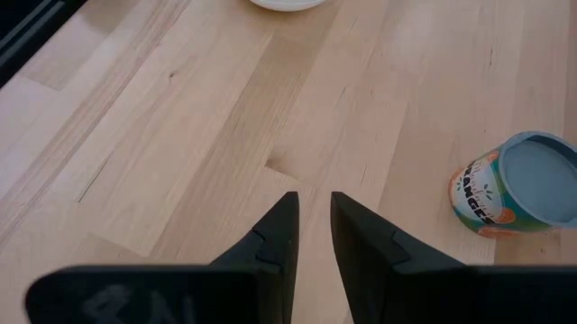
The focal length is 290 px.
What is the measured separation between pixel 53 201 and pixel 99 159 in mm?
42

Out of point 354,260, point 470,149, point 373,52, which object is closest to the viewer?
point 354,260

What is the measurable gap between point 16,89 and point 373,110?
306 millimetres

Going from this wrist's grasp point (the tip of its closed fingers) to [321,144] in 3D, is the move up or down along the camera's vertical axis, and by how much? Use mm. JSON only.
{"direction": "up", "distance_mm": 34}

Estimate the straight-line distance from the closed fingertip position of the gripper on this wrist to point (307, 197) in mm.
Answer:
118

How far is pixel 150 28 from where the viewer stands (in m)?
0.278

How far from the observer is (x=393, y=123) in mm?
257

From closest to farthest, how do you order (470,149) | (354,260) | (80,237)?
(354,260)
(80,237)
(470,149)

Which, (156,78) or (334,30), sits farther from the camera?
(334,30)

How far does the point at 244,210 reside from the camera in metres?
0.220

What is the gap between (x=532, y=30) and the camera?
30.9 centimetres

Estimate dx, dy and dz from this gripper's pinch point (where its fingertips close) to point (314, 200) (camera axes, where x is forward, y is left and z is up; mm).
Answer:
(118, -9, -10)

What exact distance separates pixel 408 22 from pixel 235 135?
0.217 m

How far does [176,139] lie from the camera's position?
9.35 inches

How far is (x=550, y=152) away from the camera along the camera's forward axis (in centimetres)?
19.8

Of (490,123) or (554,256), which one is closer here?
(554,256)

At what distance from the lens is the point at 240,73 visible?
26.5 centimetres

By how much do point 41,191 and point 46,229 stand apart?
30 mm

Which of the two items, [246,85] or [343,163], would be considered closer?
[343,163]

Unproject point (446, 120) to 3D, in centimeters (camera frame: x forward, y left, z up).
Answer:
(26.2, -14.2, 3.8)

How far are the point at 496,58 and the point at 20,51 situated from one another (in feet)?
1.473

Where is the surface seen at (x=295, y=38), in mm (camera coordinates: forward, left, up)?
(285, -7, 122)

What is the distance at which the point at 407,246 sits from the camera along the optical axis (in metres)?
0.066

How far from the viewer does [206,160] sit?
9.16 inches

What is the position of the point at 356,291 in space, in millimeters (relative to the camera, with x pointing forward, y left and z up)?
(81, -19, -36)

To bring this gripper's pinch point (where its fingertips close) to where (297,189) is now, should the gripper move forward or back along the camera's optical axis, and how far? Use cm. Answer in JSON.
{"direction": "forward", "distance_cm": 12.0}

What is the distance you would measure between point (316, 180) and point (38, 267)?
20.4 centimetres
